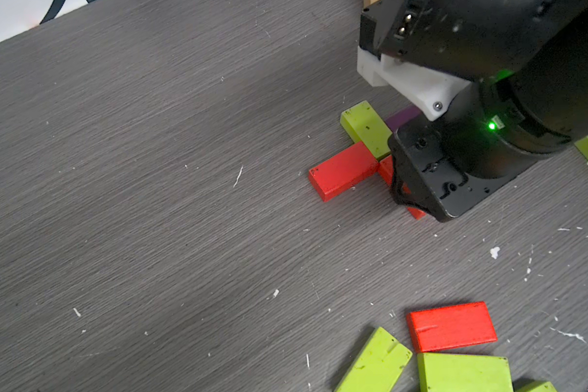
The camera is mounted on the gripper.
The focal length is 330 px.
Prompt: How long is the red block near (453, 327) in reality?
A. 6.1 centimetres
B. 3.1 centimetres
Response: A

